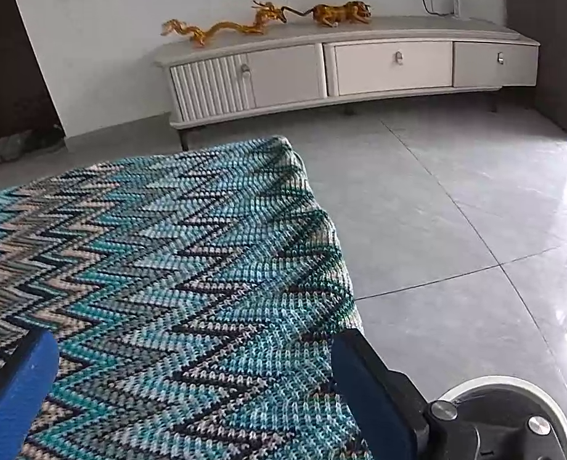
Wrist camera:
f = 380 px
**Need depth of pixel <306, 132> from the camera. Roughly is fine. Write numbers in words.**
One hundred fifty-three centimetres

**Of the two, pixel <106, 16> and pixel <251, 196>, which one is farther back?**
Pixel <106, 16>

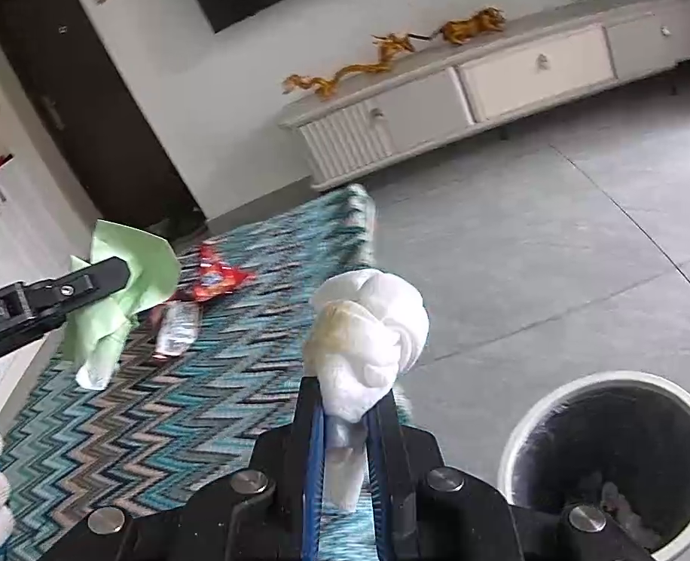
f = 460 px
**Need depth of pixel <53, 111> from the camera. Roughly is fine. Write numbers in words.**
Two hundred thirty-four centimetres

**Of the two, pixel <7, 242> and pixel <476, 524>, which one is farther back?**
Pixel <7, 242>

